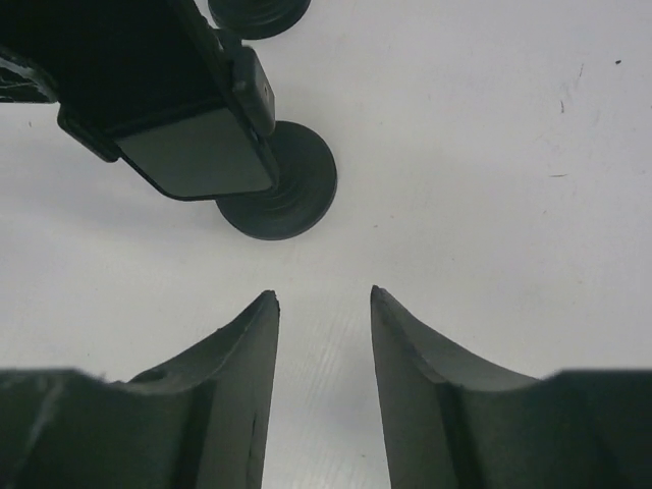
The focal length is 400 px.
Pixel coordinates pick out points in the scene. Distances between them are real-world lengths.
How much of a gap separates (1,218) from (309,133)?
12.49 inches

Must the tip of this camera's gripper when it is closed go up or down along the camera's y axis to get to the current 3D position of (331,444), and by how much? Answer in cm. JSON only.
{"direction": "down", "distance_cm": 12.9}

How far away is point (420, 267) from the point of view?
0.327 meters

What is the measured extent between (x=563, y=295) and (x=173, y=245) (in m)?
0.330

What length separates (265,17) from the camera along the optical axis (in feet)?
1.307

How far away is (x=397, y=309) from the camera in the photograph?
119 mm

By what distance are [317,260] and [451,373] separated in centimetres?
27.0

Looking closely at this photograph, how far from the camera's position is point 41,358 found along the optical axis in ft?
1.133

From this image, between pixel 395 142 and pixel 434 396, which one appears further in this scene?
pixel 395 142

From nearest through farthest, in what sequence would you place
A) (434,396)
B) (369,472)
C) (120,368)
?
(434,396), (369,472), (120,368)

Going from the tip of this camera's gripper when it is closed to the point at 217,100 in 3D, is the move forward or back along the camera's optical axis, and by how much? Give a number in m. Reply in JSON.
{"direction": "forward", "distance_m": 0.025}

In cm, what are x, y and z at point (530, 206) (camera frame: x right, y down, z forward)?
(17.0, -3.6, 33.0)

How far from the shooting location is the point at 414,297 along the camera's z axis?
0.321 meters

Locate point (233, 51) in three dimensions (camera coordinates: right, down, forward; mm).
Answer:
(-41, -87, 173)

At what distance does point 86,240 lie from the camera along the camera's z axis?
372mm

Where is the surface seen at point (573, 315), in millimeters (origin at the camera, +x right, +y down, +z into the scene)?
(189, 50, 302)

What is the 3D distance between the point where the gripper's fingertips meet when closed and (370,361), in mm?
179

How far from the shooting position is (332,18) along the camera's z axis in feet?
1.337

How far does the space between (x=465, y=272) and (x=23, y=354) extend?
0.388 m

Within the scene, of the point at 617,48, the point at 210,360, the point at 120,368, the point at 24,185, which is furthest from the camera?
the point at 24,185

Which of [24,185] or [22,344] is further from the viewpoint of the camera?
[24,185]

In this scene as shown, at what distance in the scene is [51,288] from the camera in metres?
0.363

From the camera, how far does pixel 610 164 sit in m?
0.331

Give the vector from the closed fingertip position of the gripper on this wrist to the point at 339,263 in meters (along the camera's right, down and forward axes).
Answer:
(0.012, -0.006, 0.186)

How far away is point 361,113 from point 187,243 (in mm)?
200

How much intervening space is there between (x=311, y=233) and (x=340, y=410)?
14.5 centimetres

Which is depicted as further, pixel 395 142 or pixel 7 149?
pixel 7 149
